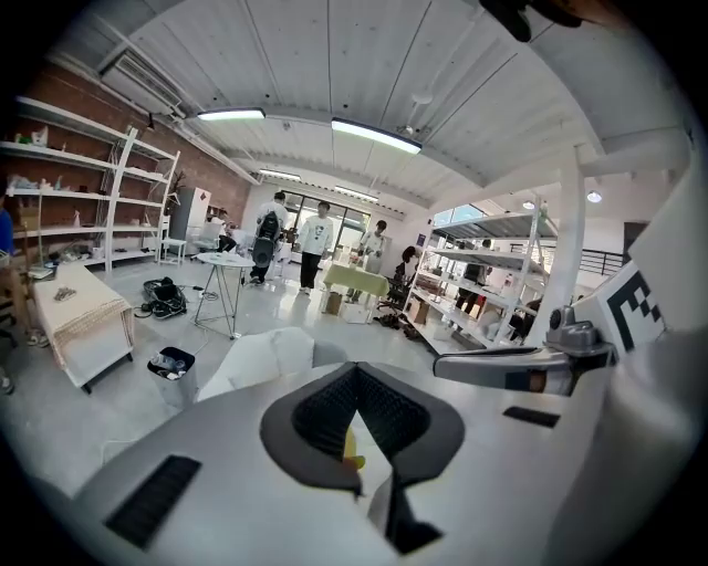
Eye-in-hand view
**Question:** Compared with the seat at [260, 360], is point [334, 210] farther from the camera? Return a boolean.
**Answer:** True

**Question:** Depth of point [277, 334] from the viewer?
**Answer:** Approx. 68.1 centimetres

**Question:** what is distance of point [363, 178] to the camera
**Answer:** Approx. 375.9 centimetres

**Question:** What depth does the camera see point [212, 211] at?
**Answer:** Approx. 356.0 centimetres

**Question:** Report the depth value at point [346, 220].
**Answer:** Approx. 521.3 centimetres

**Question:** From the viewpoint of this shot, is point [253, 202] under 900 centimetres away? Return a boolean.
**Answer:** True

